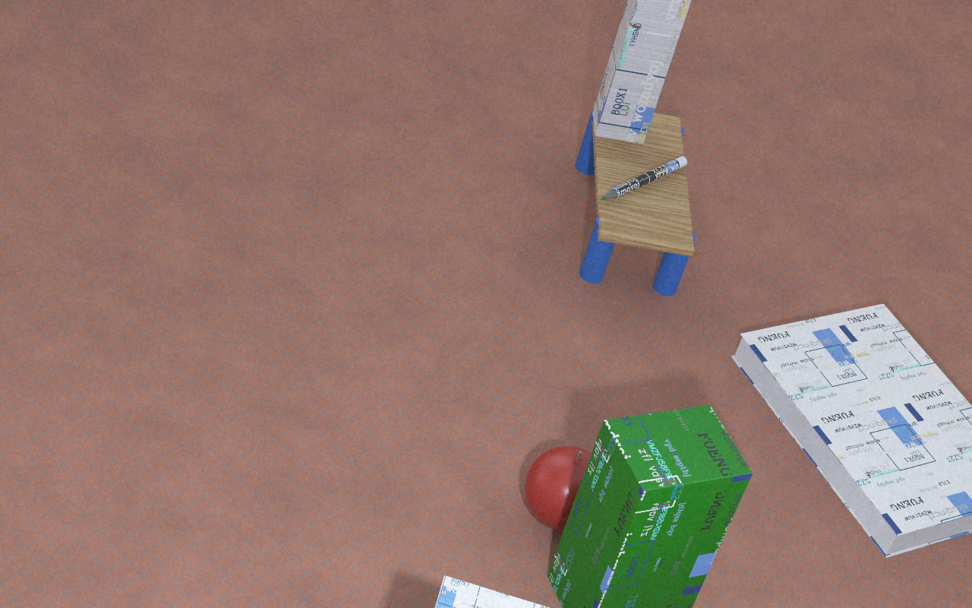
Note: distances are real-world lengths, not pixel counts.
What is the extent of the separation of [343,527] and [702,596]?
10.50 inches

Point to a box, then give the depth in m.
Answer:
[649, 511], 1.191 m

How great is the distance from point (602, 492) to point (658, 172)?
0.449 meters

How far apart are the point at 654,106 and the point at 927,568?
46.9cm

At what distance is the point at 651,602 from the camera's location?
1.271m

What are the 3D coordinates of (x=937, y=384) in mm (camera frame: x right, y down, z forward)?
(378, 67, 1530)

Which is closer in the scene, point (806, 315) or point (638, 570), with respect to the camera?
point (638, 570)

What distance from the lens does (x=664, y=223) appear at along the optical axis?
1.557 metres

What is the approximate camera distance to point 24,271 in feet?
4.719

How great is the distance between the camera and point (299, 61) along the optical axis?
1.728 metres

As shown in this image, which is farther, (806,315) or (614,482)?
(806,315)

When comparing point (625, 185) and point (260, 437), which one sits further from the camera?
point (625, 185)

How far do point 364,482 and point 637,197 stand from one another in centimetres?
38.7

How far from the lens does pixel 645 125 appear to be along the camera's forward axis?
1.623 m

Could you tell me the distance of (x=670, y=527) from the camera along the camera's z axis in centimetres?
121.3

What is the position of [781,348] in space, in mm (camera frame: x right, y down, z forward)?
(246, 37, 1522)

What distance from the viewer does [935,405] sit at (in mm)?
1510

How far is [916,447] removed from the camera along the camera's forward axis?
4.811ft
